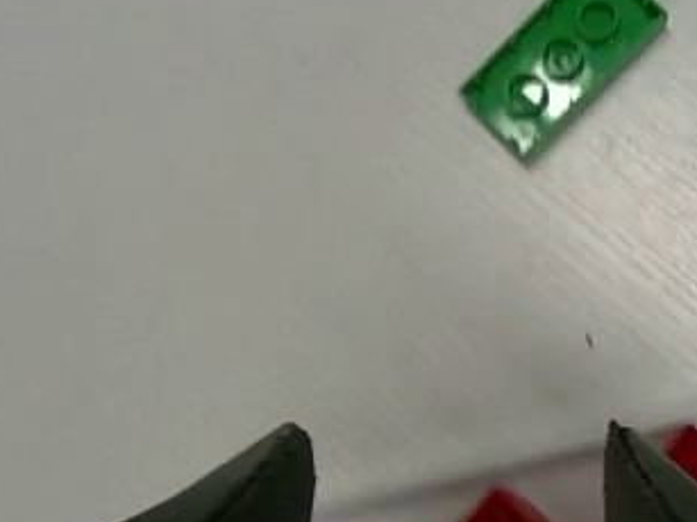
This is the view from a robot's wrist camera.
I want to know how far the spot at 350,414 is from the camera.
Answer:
Its depth is about 0.308 m.
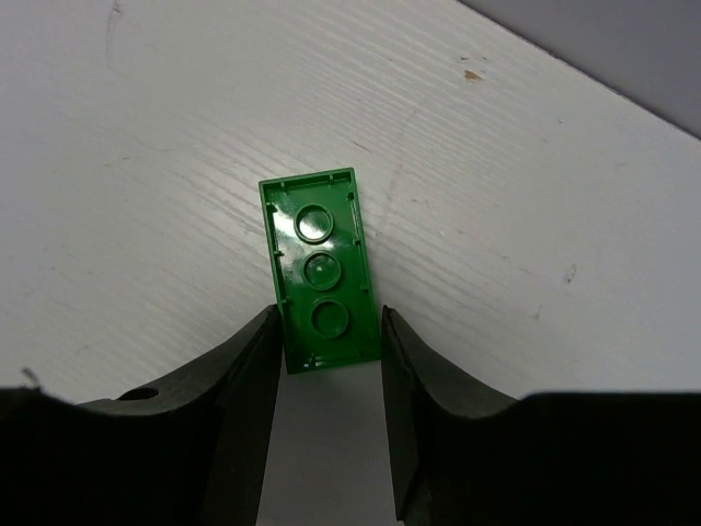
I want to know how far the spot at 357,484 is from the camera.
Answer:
Its depth is about 0.151 m.
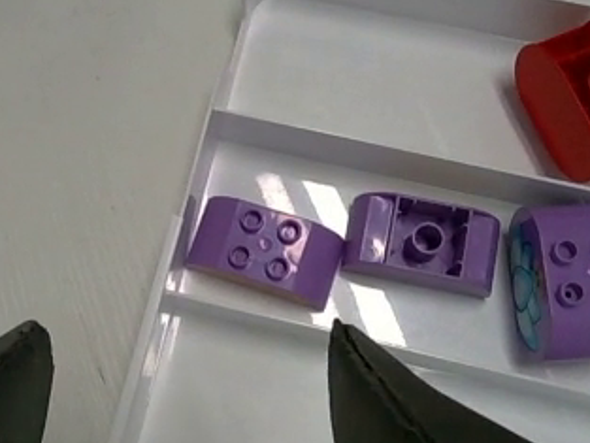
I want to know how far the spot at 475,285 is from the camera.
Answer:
Its depth is about 0.308 m.
